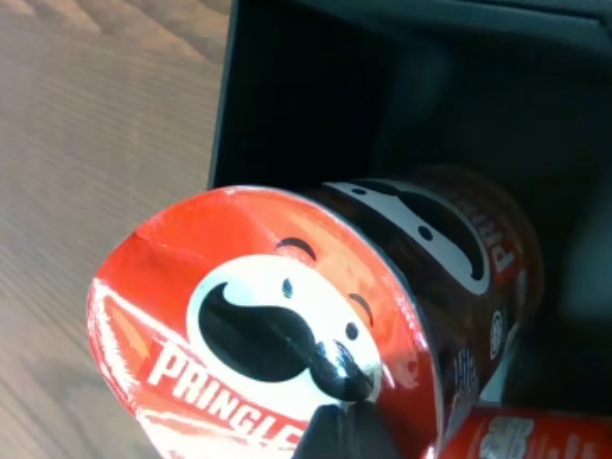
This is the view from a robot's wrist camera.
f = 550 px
How far does the camera sit from the spot at 112,427 in cm? Leave out the unit. -> 32.0
depth of the spot at 275,453
(Unit: cm) Leave out the unit. -> 9.8
Of the two, the spot at 393,412 and the spot at 171,51, which one is farther back? -> spot at 171,51
